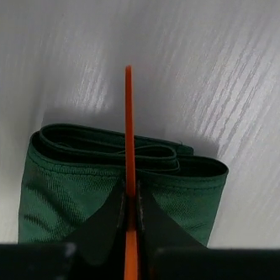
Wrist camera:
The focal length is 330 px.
Quick one: depth of the thin orange utensil at x=128, y=114? Use meters. Roughly is fine.
~0.15m

Quick one: depth of the surface at x=183, y=1? Use meters. Roughly is fine.
~0.14m

Quick one: depth of the surface at x=165, y=157? Use meters. Roughly is fine.
~0.15m

Quick one: depth of the case at x=68, y=190? Use meters. Roughly is fine.
~0.15m

Quick one: depth of the surface at x=157, y=55? Use meters. Roughly is fine.
~0.15m

Quick one: depth of the surface at x=11, y=146? Use meters. Roughly is fine.
~0.17m

